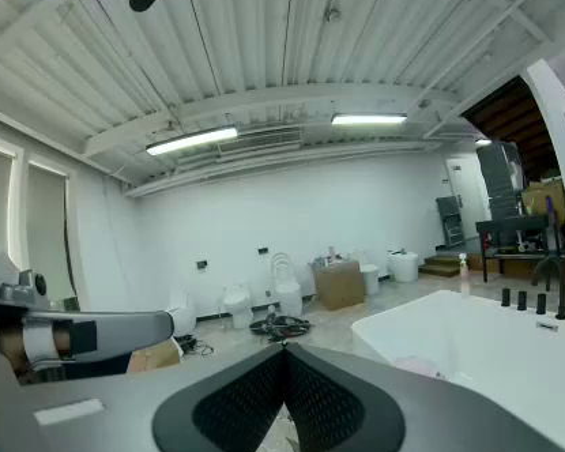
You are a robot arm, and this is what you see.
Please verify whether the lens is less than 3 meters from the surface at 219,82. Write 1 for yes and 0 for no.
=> 1
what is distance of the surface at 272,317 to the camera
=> 2.52 meters
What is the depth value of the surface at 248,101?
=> 2.12 meters
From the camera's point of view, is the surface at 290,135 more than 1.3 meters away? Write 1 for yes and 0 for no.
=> 1
